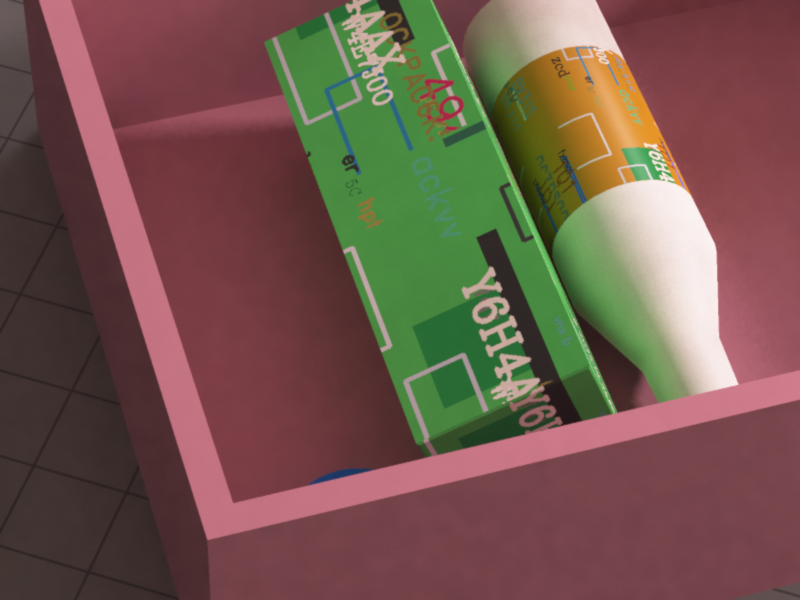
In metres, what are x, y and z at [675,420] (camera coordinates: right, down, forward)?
(0.092, 0.040, 0.911)

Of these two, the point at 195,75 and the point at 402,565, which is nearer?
the point at 402,565

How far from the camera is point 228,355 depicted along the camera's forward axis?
107.2 centimetres

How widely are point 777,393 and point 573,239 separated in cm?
15.7

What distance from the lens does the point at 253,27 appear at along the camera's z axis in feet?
3.687

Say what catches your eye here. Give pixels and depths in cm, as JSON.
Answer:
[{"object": "box", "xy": [434, 228], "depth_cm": 100.7}]

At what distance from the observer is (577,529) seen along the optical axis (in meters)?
0.939

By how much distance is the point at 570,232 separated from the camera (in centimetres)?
105.6

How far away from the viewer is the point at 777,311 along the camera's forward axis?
109.2cm

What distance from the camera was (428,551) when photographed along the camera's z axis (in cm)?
92.2

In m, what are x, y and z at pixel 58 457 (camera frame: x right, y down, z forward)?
(-0.131, 0.060, 1.043)

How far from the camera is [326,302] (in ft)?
3.575

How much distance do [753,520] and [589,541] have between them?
0.211 ft

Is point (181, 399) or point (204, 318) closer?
point (181, 399)

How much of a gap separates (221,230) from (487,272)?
162 mm

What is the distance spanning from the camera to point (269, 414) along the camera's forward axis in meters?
1.054

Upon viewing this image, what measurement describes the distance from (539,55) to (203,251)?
6.19 inches
